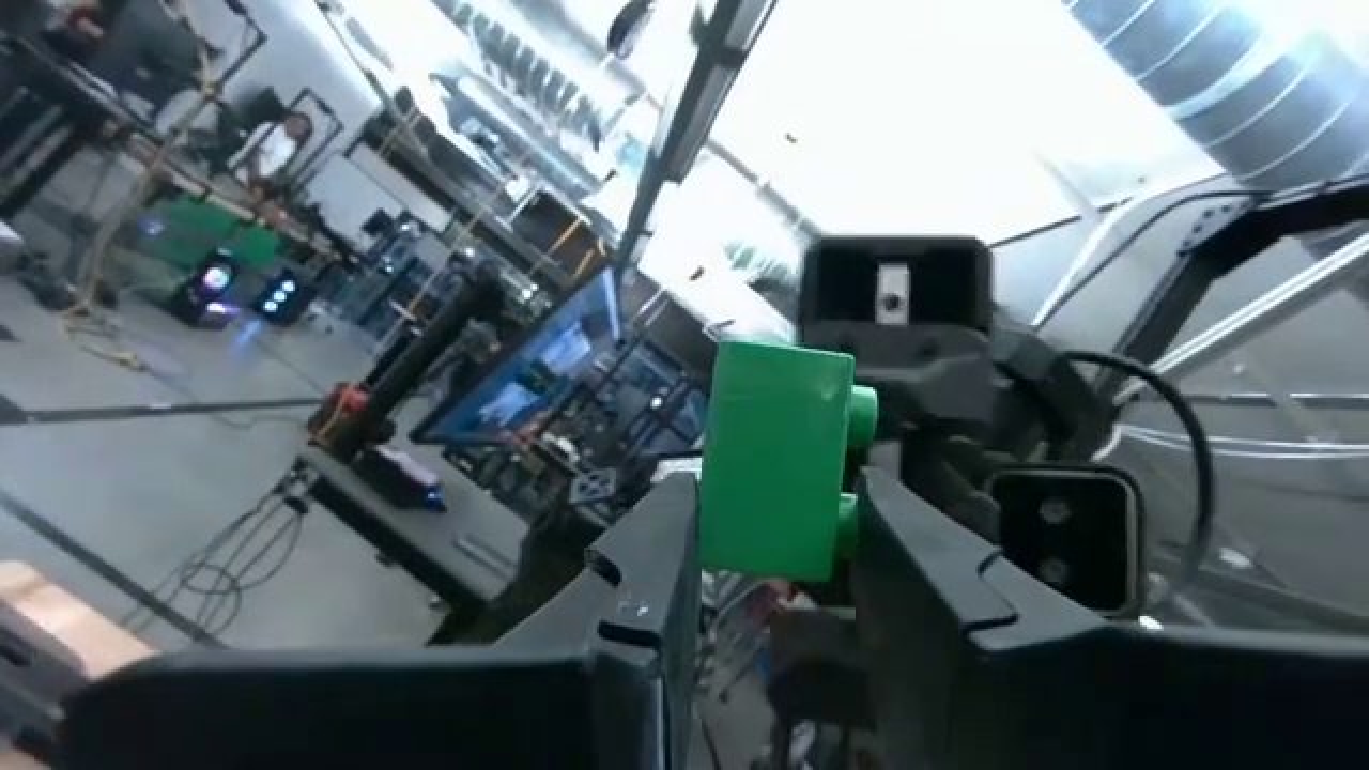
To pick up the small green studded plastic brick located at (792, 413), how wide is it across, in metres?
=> 0.019 m
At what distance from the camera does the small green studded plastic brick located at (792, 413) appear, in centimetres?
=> 9.5 cm
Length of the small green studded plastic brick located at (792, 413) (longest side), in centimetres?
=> 3.1 cm
